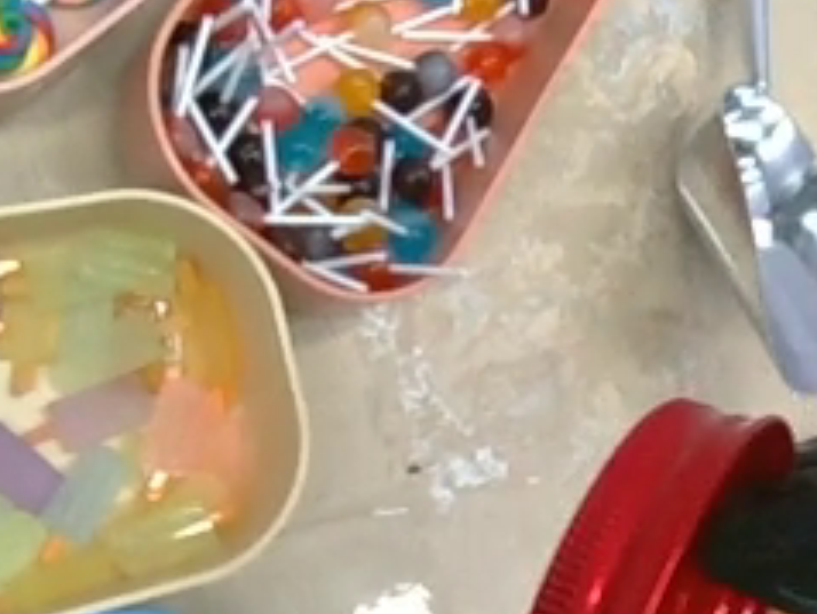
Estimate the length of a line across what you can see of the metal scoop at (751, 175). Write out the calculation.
Real size ≈ 4.9 cm
Edge pixels: (679, 197), (815, 157)
Size in the image = √((815 − 679)² + (197 − 157)²) = 142 px
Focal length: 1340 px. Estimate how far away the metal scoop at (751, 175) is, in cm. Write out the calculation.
Depth = focal length × real size / size in the image = 1340 × 4.9 / 142 = 46.2 cm
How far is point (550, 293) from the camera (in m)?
0.46
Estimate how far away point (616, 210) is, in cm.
47.3
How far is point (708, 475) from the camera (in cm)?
17.3
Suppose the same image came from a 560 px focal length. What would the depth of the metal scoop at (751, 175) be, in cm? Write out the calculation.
Depth = focal length × real size / size in the image = 560 × 4.9 / 142 = 19.3 cm
